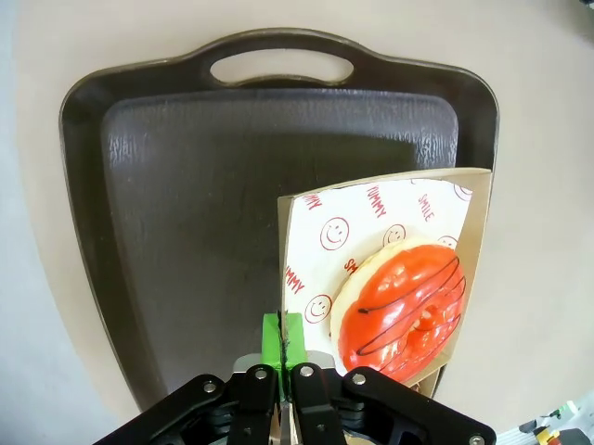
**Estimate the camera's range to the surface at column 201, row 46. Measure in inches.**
I'd estimate 6.7 in.

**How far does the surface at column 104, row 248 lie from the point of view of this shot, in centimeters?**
Maybe 22.0 cm.

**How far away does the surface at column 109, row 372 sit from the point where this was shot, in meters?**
The depth is 0.276 m.

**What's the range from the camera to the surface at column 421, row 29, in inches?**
Somewhere near 7.6 in.

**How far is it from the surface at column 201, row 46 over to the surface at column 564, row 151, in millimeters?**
~313 mm

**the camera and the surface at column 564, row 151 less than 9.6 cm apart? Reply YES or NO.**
NO

